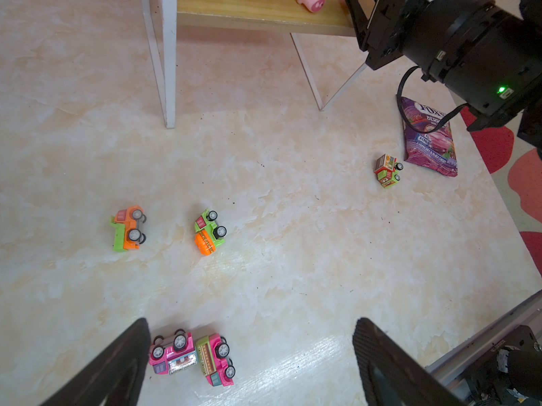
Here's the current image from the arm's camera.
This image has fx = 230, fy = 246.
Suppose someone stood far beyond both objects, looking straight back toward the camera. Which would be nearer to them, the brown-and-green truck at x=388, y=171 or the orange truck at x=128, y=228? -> the brown-and-green truck
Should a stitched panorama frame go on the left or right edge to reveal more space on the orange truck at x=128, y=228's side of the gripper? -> left
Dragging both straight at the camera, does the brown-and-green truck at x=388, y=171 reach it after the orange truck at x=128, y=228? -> yes
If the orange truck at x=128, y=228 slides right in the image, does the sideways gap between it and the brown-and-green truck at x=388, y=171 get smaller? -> yes
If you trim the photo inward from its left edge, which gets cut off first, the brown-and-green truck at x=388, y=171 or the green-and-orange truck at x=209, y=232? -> the green-and-orange truck
